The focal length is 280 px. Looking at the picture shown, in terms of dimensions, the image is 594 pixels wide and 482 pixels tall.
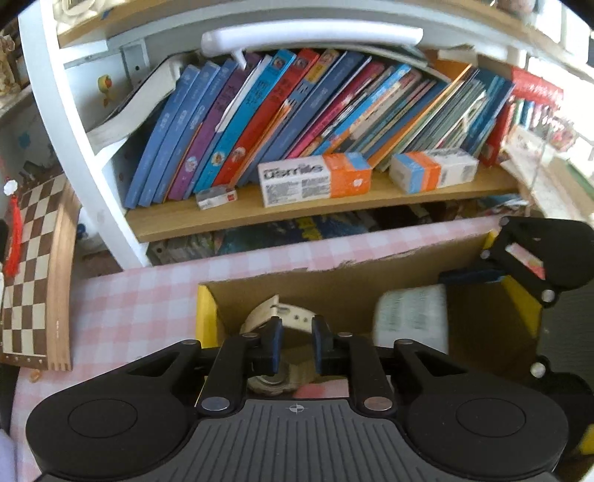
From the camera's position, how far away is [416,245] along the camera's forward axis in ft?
1.128

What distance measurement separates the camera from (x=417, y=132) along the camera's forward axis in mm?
362

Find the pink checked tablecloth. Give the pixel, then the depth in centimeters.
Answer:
[130,307], 30.1 centimeters

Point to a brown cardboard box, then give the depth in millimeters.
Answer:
(345, 281), 193 millimeters

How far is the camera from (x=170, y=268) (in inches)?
13.51

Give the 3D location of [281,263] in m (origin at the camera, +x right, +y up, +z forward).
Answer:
(-0.020, -0.009, 0.339)

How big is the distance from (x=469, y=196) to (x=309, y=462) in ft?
1.457

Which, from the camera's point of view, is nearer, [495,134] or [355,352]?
[355,352]

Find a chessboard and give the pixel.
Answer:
(33,267)

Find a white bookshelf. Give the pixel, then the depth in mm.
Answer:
(281,207), 352 mm

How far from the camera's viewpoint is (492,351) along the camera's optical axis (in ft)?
0.628

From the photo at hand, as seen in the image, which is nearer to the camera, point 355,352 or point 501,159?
point 355,352

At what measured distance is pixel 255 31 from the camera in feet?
0.520

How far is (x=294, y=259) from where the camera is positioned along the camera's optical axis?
1.120 ft

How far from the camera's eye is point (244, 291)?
0.183 meters

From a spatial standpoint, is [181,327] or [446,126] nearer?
[181,327]

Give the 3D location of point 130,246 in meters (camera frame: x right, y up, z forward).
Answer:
(-0.224, 0.012, 0.321)

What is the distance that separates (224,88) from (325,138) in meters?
0.150

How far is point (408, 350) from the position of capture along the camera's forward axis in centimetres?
8.6

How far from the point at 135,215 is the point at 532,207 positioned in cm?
59.2

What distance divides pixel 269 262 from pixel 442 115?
1.114ft
